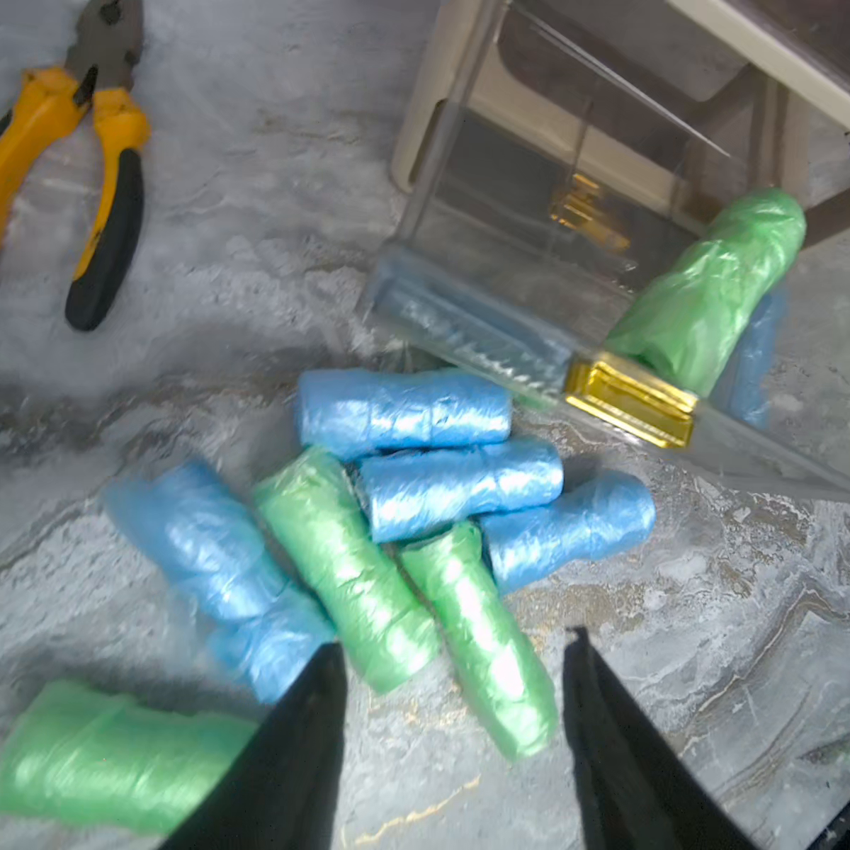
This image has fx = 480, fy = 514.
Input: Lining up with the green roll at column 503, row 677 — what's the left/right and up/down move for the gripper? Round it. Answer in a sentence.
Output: Go 0.02m right and 0.12m down.
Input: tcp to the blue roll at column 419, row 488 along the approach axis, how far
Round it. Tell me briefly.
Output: 0.12m forward.
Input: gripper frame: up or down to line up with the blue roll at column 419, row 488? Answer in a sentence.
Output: Move down.
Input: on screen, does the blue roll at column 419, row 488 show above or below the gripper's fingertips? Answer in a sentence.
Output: In the photo, the blue roll at column 419, row 488 is above the gripper's fingertips.
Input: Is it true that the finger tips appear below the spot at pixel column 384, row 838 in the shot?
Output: No.
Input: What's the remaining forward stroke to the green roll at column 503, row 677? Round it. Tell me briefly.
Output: Close to 0.08m.
